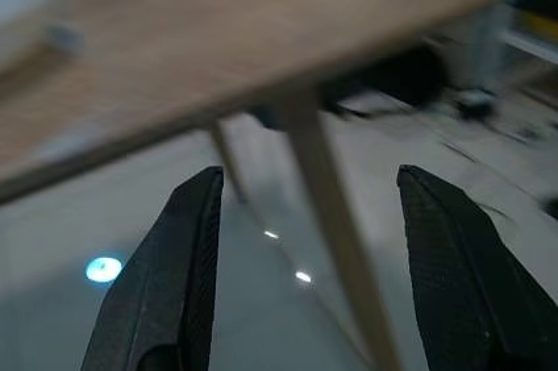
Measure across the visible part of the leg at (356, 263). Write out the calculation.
Real size: about 4.0 cm
Endpoints: (336, 271), (368, 260)
Size in pixels = sqrt((368 - 336)^2 + (271 - 260)^2) = 34 px
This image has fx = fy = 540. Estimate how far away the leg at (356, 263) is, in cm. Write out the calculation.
Depth = focal length * real size / size in pixels = 540 * 4.0 / 34 = 63.5 cm
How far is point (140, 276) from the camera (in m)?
0.075
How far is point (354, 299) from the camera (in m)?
0.654
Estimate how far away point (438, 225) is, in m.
0.088
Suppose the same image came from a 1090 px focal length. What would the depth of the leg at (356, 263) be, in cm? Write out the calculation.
Depth = focal length * real size / size in pixels = 1090 * 4.0 / 34 = 128.2 cm
